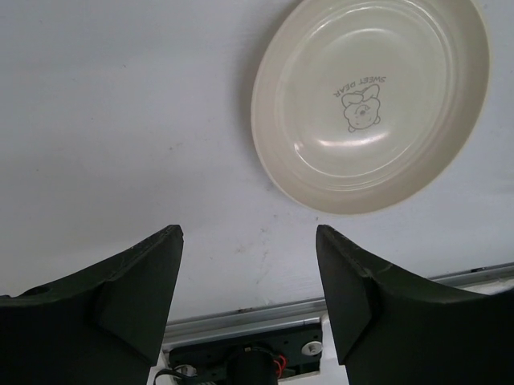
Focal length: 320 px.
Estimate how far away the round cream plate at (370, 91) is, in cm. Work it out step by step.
True size ≈ 19.3 cm
Opposite edges: (252, 107), (481, 107)
Size in the image = 481 − 252 = 229 px
Depth = focal length × true size / size in the image = 320 × 19.3 / 229 = 27.0 cm
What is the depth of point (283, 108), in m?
0.26
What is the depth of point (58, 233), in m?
0.29
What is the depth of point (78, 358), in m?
0.07
